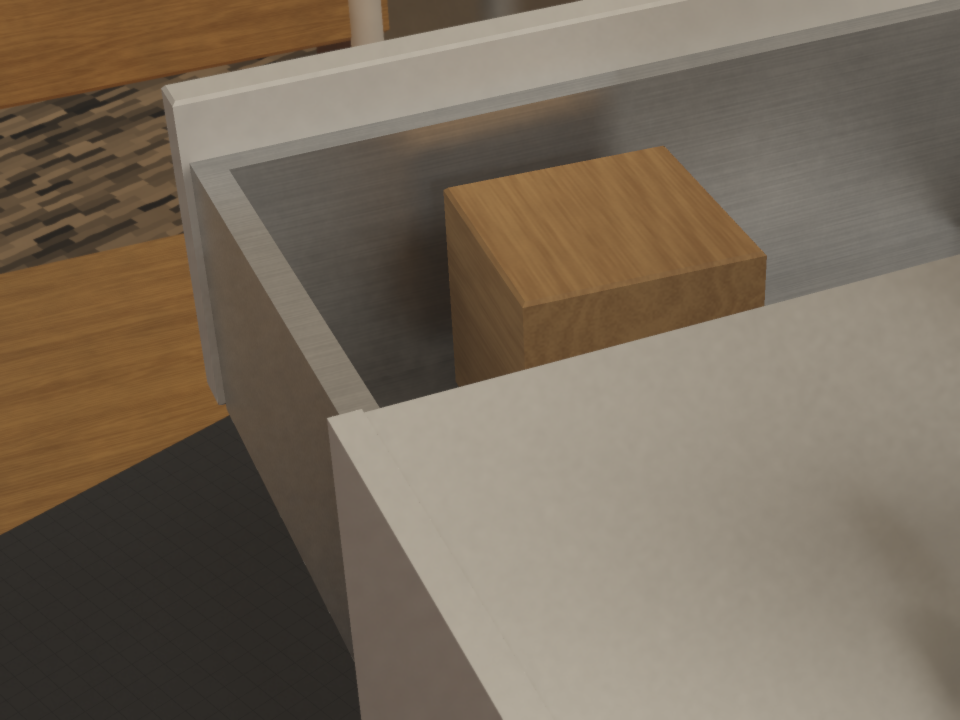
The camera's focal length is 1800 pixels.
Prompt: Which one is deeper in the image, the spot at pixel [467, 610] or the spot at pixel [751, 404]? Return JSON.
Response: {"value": "spot at pixel [751, 404]"}

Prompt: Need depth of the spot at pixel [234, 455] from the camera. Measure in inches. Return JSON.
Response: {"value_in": 32.3}

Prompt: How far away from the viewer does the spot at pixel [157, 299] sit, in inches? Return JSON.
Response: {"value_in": 58.3}

